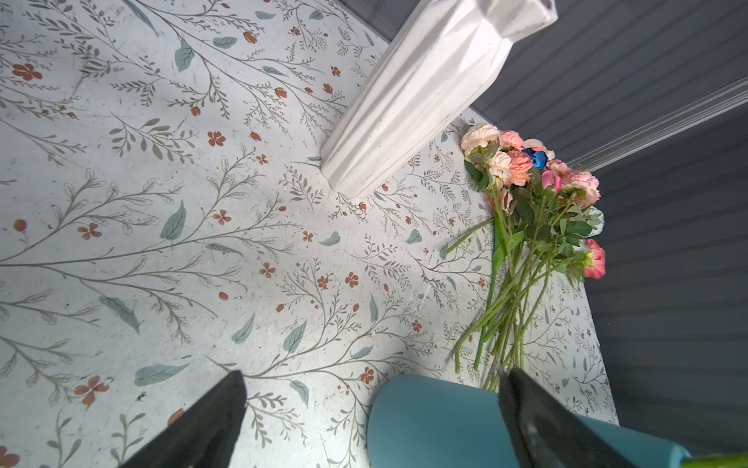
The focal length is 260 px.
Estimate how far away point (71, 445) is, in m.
0.162
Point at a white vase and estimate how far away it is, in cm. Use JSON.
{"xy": [440, 64], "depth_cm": 18.5}
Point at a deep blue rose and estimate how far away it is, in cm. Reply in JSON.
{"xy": [538, 158], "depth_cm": 56.3}
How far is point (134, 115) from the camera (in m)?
0.233
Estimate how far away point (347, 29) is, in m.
0.438
